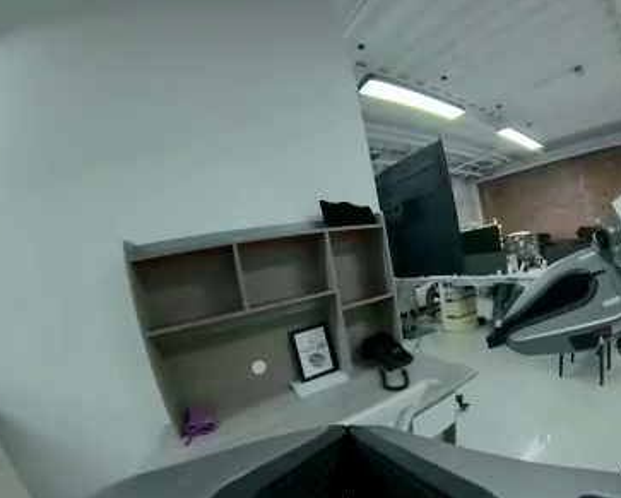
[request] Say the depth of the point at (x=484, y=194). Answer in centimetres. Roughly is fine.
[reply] roughly 479 cm
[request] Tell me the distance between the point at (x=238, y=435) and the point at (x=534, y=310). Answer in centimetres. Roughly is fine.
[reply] roughly 78 cm
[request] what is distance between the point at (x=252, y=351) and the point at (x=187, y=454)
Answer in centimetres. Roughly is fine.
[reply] roughly 39 cm
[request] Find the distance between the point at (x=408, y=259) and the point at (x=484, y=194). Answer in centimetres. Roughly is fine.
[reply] roughly 469 cm
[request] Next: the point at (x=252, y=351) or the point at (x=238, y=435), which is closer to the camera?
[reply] the point at (x=238, y=435)
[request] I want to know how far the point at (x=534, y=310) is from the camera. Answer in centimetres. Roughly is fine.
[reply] roughly 18 cm
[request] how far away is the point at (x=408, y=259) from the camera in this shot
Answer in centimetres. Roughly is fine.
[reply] roughly 150 cm
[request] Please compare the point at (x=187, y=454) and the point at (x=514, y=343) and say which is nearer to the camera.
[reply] the point at (x=514, y=343)
